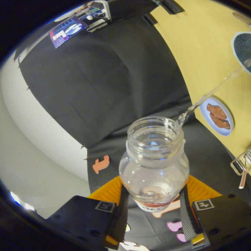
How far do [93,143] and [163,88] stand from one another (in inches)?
44.20

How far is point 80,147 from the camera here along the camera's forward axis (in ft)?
5.28

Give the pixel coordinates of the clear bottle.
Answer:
(154, 164)

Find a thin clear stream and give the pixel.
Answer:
(208, 95)

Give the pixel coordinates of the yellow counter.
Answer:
(204, 41)

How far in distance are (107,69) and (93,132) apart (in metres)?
0.81

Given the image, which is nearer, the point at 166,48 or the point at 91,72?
the point at 166,48

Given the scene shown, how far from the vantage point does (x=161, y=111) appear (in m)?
1.00

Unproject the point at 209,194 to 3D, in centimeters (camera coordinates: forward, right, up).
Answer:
(6.3, 6.9, -7.3)

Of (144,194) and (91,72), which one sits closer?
(144,194)

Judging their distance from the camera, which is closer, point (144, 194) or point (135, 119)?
point (144, 194)

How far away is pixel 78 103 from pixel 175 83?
3.044 ft

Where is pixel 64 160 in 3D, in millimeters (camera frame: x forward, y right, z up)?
(1938, -1263, -742)

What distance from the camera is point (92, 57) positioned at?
739 mm

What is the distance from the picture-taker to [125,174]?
0.302 feet

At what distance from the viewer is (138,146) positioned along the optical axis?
0.245 ft

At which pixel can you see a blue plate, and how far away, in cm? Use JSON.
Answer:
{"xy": [217, 116], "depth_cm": 32.7}

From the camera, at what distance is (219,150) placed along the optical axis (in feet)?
1.56

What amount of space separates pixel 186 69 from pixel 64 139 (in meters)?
1.72

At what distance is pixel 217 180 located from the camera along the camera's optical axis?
387 mm

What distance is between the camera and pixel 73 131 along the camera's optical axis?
1363 mm
